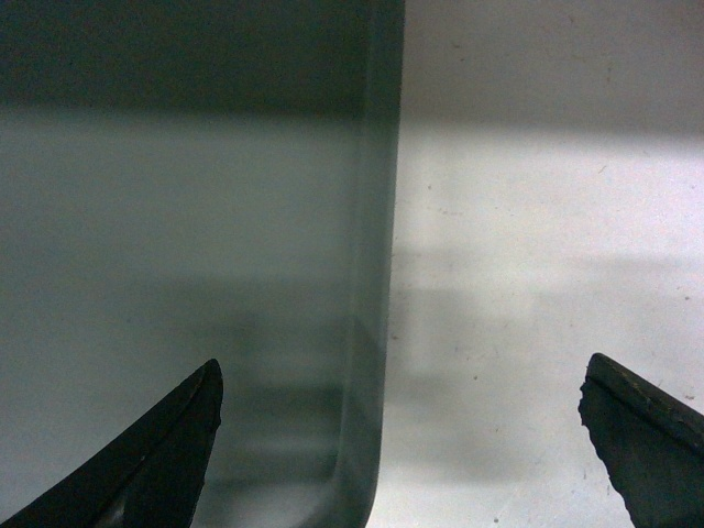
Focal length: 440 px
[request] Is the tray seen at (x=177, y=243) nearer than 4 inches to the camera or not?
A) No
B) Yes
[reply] A
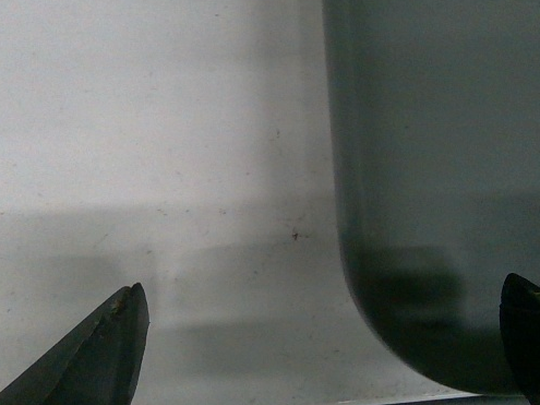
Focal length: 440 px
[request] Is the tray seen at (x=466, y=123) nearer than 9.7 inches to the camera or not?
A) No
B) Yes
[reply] B
